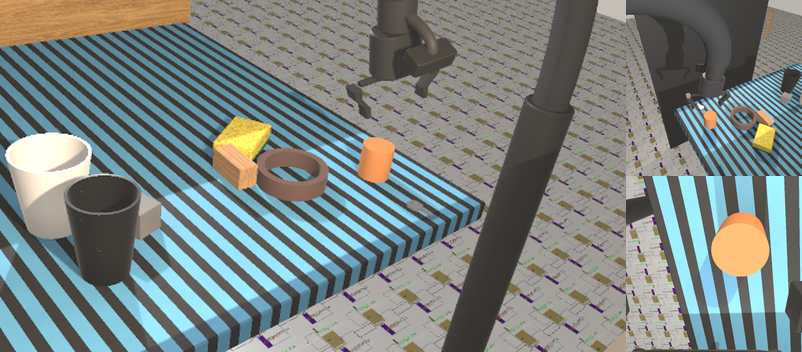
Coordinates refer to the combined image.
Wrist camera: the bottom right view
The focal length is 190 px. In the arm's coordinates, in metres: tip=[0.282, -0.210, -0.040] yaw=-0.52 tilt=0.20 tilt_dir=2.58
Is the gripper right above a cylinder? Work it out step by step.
Cylinder: at (740, 245)
Spot straight below the gripper: (720, 256)
Offset right in the image ≈ 0.015 m
Offset up in the image ≈ 0.011 m
Image right, in the arm's axes = (cos(yaw), sin(yaw)) = (cos(-0.52), sin(-0.52)) = (0.868, -0.497)
Image up, in the arm's axes = (-sin(yaw), cos(yaw)) = (0.497, 0.868)
Move = offset right × image right + offset up × image up = 0.015 × (0.868, -0.497) + 0.011 × (0.497, 0.868) = (0.018, 0.002) m
Goal = tip + move = (0.282, -0.210) + (0.018, 0.002) = (0.300, -0.208) m
Length of the move = √(0.018² + 0.002²) = 0.018 m
Lined up (within 0.02 m)? 0.018 < 0.02, so yes
